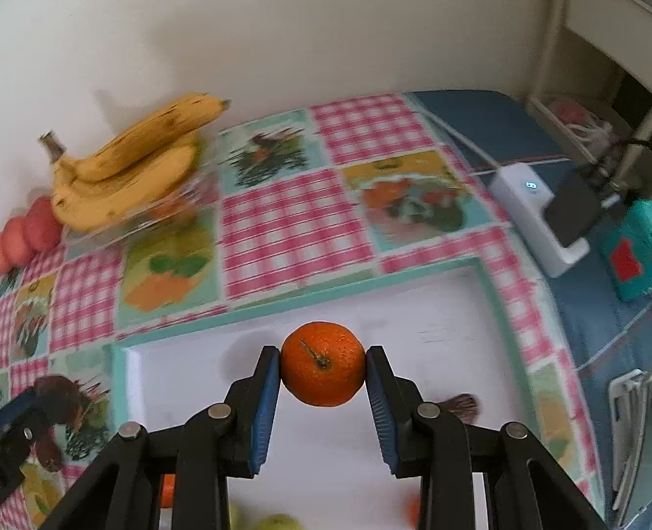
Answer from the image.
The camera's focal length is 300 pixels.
From this vantage point, how far off is the spot at pixel column 137, row 301, in mm? Digits only.
Answer:
239
the spot at pixel column 438, row 392 further from lens than the spot at pixel column 309, row 45
Answer:
nope
Estimate how far the spot at pixel column 309, row 45 lies from the spot at pixel column 137, row 301 in the physical scene. Use mm. Digits only.
Answer:
337
How far is the spot at pixel column 497, row 74 from where the picture was taken, in mm? Digits only.
Answer:
350
How far would I have to move to get from the spot at pixel column 550, row 218 to the spot at pixel column 497, row 74 in a straight line, in mm? Digits only.
Answer:
309
Which is closer to where the photo was taken from, the spot at pixel column 384, row 467 or the spot at pixel column 550, row 218?
Answer:
spot at pixel column 384, row 467
Not the pixel distance, the real one: how far is the spot at pixel column 438, row 392 from the spot at pixel column 379, row 309, in mm? Digits only.
Answer:
75
please estimate depth for the spot at pixel column 379, row 309
Use mm. Digits only.
Answer:
216
